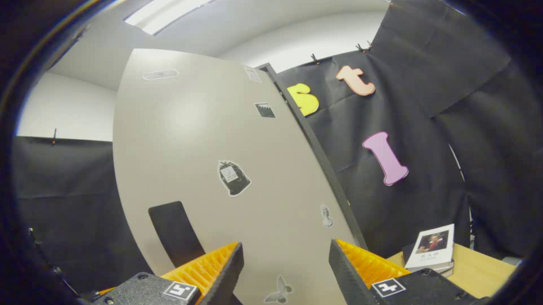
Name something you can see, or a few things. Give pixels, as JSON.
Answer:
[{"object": "small book", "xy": [431, 246]}]

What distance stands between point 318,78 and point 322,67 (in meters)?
0.111

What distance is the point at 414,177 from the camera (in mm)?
750

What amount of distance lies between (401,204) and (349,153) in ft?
1.335

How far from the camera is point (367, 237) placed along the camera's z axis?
71.9 centimetres

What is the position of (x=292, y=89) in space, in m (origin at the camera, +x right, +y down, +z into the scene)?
(0.115, -0.416, 1.009)

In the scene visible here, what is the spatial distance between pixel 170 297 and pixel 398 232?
1.016 m

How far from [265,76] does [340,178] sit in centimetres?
61.3

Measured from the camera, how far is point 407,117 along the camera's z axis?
82.6cm

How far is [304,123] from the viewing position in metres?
0.465

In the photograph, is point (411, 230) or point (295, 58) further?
point (295, 58)

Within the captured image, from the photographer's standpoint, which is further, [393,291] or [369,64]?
[369,64]

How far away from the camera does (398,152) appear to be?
2.623ft

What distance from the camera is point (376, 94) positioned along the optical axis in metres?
0.894

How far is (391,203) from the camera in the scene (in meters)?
0.745

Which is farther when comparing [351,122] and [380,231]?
[351,122]

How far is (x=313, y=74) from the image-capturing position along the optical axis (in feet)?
3.287

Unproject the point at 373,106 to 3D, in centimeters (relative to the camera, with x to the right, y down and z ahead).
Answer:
(54.4, -31.3, 88.3)
